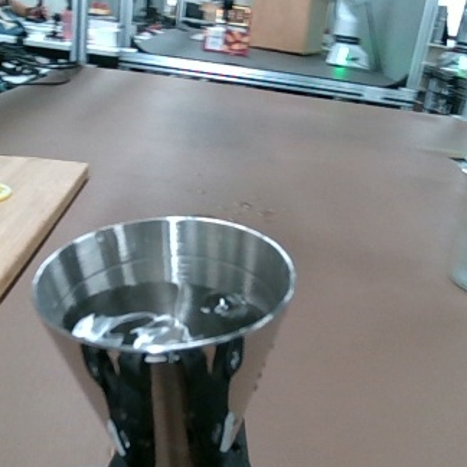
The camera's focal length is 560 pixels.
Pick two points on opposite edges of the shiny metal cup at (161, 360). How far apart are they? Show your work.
True span ≈ 4.2 cm
Edge pixels: (91, 401), (292, 287)
Span in pixels = √((292 − 91)² + (401 − 287)²) = 231 px
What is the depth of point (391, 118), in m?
1.504
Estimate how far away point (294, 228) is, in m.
0.655
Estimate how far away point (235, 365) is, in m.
0.093
